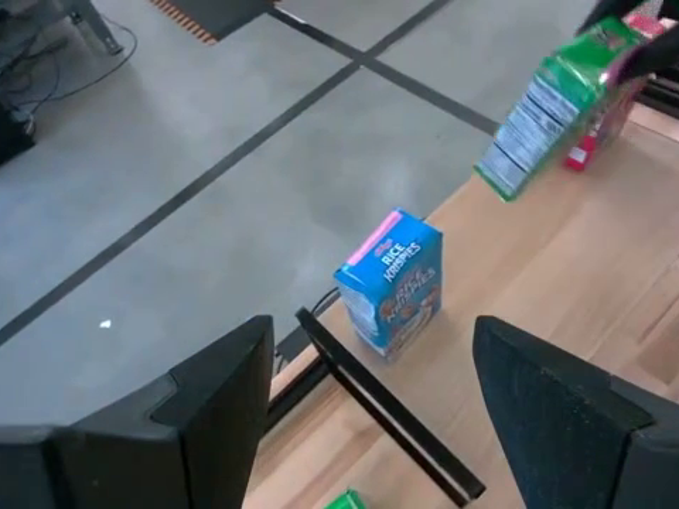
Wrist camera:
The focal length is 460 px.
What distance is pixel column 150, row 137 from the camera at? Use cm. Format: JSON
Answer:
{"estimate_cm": 223}
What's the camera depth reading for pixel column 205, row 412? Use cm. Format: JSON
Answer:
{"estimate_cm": 7}
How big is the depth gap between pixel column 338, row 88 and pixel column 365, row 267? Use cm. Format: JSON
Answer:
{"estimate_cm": 187}
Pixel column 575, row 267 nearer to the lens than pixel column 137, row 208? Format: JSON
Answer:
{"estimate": true}
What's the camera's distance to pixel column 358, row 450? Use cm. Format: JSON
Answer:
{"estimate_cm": 51}
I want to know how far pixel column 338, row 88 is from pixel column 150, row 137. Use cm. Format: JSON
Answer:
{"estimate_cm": 95}
